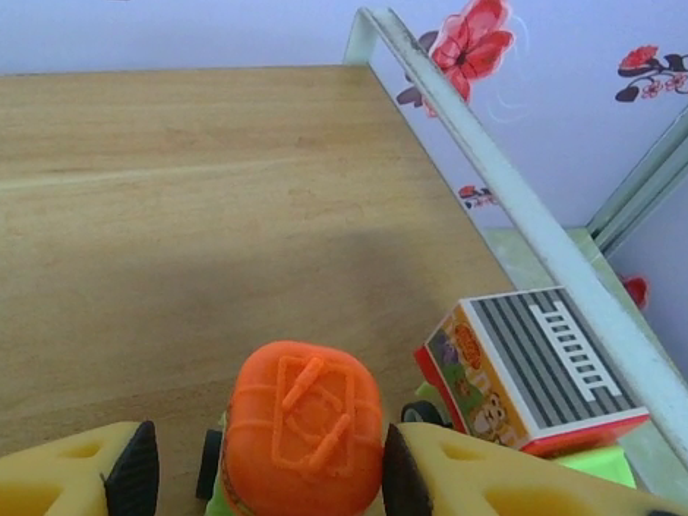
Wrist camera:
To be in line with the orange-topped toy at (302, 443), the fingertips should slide 0.5 centimeters right.
